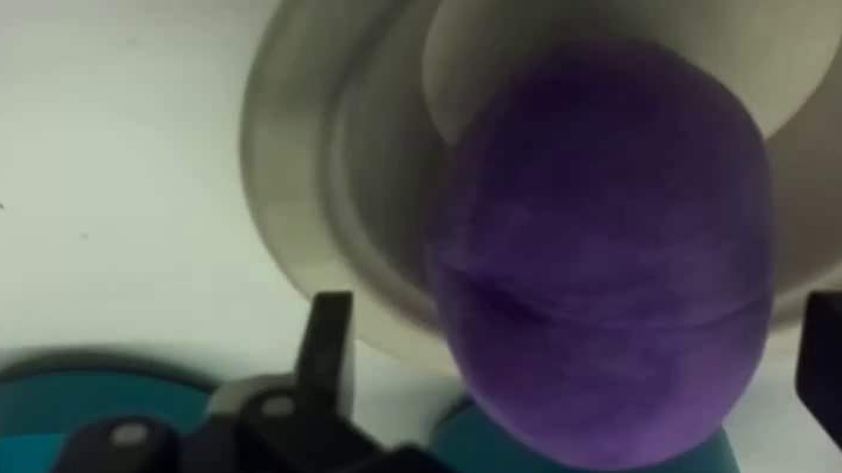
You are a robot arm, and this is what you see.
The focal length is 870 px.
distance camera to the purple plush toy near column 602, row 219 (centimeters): 14.3
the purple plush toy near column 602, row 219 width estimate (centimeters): 6.1
